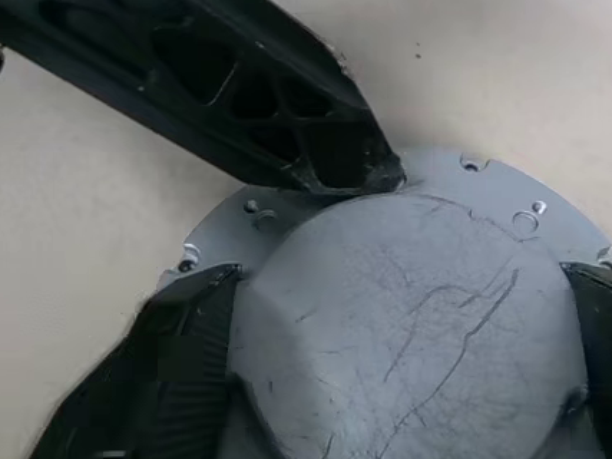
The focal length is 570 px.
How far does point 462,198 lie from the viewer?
109 millimetres

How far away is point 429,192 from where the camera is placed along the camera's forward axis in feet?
0.359

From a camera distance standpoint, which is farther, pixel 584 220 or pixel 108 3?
pixel 584 220

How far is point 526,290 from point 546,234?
0.055ft

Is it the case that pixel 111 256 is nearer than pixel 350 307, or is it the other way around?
pixel 350 307

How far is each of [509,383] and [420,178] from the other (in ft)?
0.146

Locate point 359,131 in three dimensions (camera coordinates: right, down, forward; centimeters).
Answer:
(0.9, -1.6, 9.4)

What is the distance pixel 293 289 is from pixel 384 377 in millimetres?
21

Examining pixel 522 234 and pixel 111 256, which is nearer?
pixel 522 234

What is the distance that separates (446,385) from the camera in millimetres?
85

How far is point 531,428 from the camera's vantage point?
0.080 metres

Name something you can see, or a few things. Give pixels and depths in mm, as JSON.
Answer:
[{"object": "lid", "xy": [404, 349], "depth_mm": 88}]

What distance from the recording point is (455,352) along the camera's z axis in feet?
0.285

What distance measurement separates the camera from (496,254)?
96 mm

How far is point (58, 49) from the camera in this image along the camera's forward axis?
0.081 m

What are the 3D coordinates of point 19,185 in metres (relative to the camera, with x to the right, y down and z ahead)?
(-0.078, -0.012, 0.158)

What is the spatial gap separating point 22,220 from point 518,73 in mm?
148

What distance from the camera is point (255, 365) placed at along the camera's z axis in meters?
0.090
